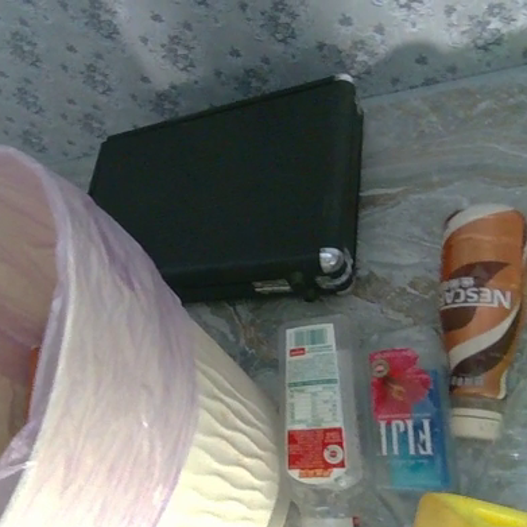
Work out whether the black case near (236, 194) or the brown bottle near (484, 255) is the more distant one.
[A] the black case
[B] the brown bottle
A

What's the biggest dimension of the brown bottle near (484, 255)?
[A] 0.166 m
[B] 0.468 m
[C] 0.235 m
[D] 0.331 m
A

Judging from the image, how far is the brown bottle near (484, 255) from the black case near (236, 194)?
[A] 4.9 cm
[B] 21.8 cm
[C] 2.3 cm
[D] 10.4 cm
B

